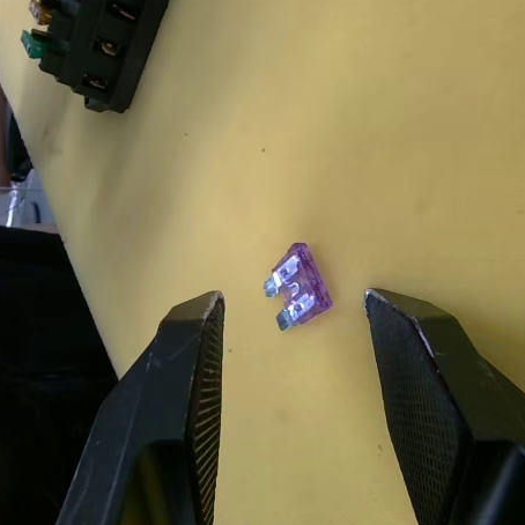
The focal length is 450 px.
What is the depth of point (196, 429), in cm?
6.2
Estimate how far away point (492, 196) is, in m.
0.085
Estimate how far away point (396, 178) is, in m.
0.101
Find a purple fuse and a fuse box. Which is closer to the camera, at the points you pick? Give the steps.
Purple fuse: at (297, 289), depth ≈ 11.3 cm
Fuse box: at (101, 45), depth ≈ 17.5 cm
Comparison: 11.3 < 17.5
Closer to the camera: purple fuse
